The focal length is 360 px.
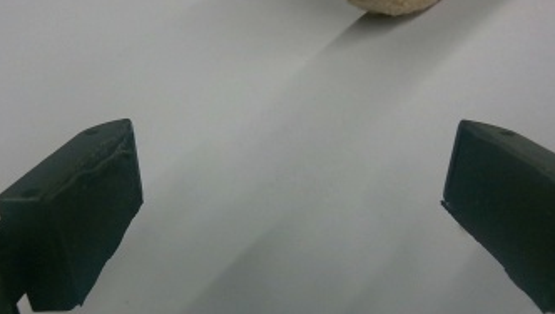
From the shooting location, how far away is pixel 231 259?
4.98 inches

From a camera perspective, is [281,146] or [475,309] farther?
[281,146]

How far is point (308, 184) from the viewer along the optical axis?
5.65 inches

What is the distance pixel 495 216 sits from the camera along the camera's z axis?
83 millimetres

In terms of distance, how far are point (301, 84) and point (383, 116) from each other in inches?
1.62

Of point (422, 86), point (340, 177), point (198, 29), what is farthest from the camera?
point (198, 29)

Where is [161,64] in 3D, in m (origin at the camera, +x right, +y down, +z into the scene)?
(-0.060, -0.048, 0.186)

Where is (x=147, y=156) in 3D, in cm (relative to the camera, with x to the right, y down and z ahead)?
(-5.5, 0.0, 15.3)

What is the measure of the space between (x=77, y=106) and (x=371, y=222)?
144mm

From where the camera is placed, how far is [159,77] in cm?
18.0

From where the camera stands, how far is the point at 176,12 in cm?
21.1

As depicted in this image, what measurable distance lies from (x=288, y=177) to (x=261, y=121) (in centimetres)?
3.2

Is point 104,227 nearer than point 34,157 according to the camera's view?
Yes

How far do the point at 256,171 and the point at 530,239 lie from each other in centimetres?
9.5

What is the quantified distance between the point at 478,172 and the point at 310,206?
64 mm

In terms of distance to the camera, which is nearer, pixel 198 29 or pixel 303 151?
pixel 303 151

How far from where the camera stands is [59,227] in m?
0.065

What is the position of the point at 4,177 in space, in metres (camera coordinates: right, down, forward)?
(-0.115, 0.009, 0.148)

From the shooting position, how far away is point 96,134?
8.5cm

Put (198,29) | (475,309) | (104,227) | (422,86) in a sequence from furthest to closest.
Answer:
(198,29), (422,86), (475,309), (104,227)

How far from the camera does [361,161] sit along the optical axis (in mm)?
149

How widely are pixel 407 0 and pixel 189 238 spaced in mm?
150

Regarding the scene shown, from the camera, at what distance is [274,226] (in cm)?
13.4
